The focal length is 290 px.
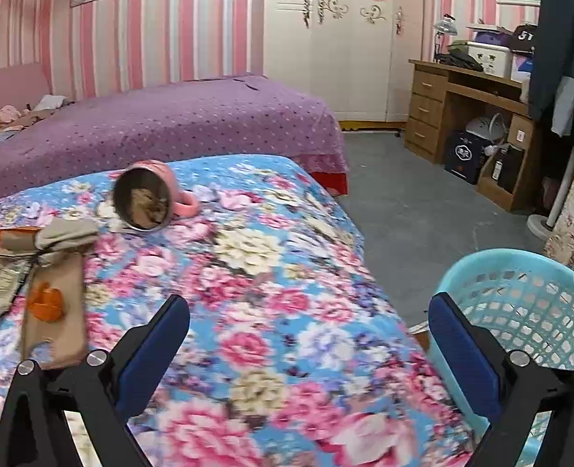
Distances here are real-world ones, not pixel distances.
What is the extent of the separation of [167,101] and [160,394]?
129.5cm

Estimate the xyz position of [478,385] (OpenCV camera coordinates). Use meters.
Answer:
(0.053, 0.045, 0.062)

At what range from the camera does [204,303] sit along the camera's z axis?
9.13 inches

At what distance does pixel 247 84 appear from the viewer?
1.507m

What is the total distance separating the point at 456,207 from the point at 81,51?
336.9cm

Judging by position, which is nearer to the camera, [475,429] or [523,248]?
[475,429]

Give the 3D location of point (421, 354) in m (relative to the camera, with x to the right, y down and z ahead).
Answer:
(0.097, 0.091, 0.188)

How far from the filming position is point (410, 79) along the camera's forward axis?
238.0 centimetres

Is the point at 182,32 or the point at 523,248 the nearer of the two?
the point at 523,248

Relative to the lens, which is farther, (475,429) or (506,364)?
(475,429)

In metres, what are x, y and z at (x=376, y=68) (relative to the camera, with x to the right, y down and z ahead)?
(0.794, -1.479, 2.262)

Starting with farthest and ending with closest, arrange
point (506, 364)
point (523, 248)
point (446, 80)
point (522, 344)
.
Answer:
point (446, 80) > point (523, 248) > point (522, 344) > point (506, 364)

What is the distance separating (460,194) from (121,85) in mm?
2996

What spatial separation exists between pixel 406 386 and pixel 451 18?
2383 millimetres

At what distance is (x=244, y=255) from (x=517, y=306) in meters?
0.337

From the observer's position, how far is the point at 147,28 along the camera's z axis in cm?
202.7

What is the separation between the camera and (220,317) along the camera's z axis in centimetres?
21.9

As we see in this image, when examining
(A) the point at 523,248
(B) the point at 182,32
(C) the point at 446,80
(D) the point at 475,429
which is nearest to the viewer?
(D) the point at 475,429

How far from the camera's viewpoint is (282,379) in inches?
6.84

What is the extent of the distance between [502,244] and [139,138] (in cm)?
154.9

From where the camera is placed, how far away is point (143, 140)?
869 millimetres

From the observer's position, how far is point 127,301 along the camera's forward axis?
0.742ft

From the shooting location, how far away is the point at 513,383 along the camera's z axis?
0.172 ft
